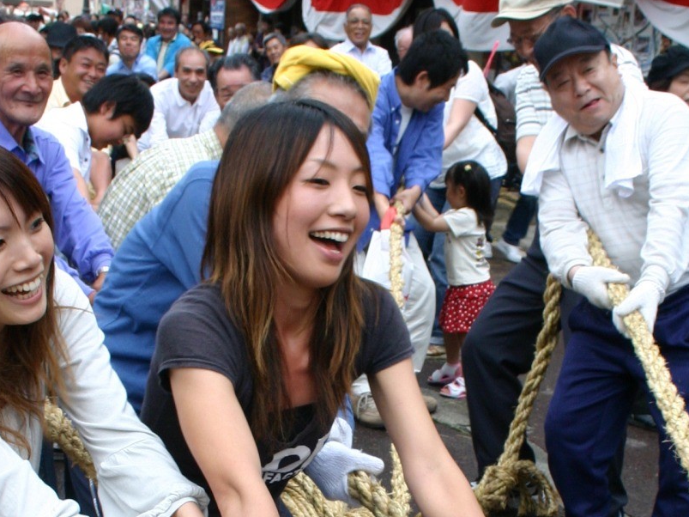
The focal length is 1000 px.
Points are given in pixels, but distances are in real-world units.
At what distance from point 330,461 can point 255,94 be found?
1.50 metres

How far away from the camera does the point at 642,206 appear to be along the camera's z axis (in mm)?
3302

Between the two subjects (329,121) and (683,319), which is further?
(683,319)

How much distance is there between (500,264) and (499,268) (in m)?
0.18

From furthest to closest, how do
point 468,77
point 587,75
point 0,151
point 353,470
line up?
point 468,77 → point 587,75 → point 353,470 → point 0,151

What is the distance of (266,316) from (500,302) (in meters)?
2.00

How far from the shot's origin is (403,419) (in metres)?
2.20

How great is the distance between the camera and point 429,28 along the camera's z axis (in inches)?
264

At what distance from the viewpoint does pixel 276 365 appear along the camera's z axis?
2.09 m

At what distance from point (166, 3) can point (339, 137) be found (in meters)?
26.3

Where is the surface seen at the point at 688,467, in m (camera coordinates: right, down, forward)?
(0.78, 0.48, 2.29)

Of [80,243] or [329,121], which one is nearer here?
[329,121]

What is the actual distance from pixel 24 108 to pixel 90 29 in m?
11.6

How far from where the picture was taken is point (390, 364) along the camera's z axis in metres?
2.22

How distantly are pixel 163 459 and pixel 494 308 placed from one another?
6.79 feet

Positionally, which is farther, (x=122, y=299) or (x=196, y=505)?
(x=122, y=299)

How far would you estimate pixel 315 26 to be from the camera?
1648 centimetres

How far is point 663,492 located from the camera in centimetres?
317

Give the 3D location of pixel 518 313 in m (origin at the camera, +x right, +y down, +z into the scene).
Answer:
(0.67, 0.21, 3.85)

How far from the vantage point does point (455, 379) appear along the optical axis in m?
5.73

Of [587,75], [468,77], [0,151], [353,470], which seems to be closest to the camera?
[0,151]

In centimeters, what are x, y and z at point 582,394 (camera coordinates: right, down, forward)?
(80, 46, 337)

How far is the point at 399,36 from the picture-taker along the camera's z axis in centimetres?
836
